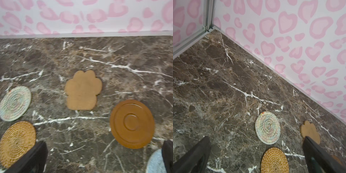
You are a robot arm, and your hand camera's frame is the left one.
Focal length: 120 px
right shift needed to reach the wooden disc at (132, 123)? Yes.
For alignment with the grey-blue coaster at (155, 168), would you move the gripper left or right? right
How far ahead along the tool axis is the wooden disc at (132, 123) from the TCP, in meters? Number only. 0.158
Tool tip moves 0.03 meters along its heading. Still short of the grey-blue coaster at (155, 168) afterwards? Yes.
